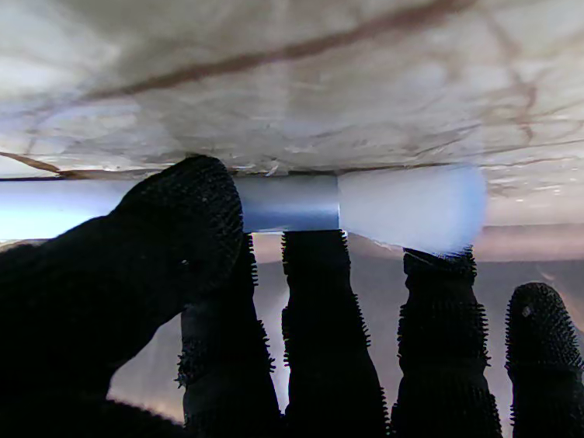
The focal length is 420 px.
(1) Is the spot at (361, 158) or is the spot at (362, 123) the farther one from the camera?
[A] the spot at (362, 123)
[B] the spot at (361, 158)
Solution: B
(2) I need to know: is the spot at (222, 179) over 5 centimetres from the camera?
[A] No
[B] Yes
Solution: B
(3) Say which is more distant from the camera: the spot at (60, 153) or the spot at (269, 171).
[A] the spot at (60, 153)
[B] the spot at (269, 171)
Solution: B
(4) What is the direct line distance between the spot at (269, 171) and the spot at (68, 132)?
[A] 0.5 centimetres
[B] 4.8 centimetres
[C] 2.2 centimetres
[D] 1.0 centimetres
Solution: B
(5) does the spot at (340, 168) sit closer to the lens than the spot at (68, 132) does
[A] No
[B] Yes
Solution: A
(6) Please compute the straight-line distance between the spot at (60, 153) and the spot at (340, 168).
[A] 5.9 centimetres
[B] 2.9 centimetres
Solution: A
